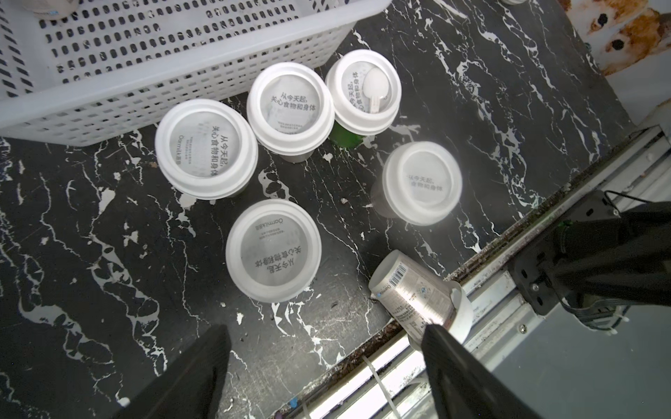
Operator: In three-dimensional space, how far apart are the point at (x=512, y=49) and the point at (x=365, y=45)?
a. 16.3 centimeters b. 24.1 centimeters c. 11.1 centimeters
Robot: b.
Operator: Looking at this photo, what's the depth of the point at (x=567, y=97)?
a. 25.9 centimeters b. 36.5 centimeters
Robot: b.
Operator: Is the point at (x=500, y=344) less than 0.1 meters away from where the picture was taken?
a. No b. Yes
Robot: a.
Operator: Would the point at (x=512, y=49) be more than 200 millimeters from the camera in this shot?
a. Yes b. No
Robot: a.
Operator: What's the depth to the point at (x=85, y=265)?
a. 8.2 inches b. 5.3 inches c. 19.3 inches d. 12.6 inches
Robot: a.
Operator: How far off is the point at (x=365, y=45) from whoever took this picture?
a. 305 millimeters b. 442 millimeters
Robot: a.
